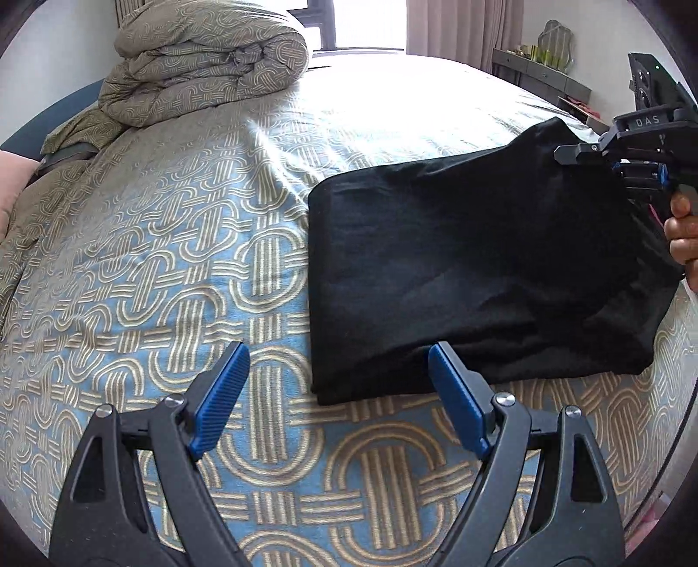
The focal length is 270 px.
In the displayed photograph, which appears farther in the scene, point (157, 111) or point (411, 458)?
point (157, 111)

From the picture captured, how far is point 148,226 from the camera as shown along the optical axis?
25.1 centimetres

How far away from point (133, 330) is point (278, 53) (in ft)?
2.10

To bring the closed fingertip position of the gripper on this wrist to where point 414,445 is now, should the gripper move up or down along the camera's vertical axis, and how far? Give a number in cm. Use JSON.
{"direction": "down", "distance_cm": 5.4}

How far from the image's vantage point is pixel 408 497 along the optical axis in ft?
0.33

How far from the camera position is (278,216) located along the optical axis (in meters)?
0.24

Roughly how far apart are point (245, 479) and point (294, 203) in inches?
8.87

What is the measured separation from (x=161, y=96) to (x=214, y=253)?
670mm

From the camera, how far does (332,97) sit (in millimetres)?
477

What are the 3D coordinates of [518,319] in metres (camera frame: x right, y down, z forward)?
(0.104, 0.024, 0.129)

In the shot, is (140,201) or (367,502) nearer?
(367,502)

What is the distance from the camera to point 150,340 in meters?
0.16

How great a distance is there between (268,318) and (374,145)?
0.26 meters

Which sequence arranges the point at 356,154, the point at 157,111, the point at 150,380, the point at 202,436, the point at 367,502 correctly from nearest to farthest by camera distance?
the point at 202,436, the point at 367,502, the point at 150,380, the point at 356,154, the point at 157,111

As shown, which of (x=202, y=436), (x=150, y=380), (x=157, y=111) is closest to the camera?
(x=202, y=436)

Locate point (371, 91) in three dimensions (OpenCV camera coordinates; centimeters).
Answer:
(7.5, -42.5, 50.4)

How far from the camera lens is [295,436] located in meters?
0.12

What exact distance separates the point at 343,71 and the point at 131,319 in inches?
35.59

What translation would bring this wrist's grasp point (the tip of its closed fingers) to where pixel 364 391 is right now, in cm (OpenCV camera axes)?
(1.4, 2.5, 0.2)

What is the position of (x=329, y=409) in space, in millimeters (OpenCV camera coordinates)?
(-5, 72, 135)

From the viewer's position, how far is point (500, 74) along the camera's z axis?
163.4 cm

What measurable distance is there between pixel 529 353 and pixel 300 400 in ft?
0.45

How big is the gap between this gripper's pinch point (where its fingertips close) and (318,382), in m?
0.02

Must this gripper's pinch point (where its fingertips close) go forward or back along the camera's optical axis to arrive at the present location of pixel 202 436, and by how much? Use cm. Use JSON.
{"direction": "back", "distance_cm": 6.6}

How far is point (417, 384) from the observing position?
0.13m

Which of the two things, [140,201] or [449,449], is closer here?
[449,449]

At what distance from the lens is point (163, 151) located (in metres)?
0.39
